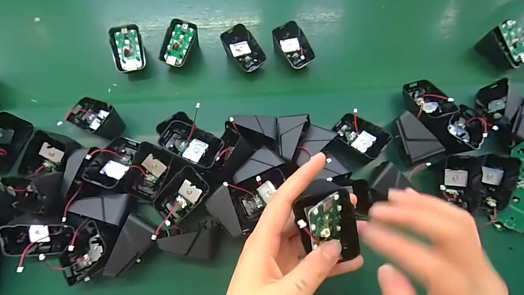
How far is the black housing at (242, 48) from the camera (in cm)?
40.7
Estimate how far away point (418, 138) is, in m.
0.33
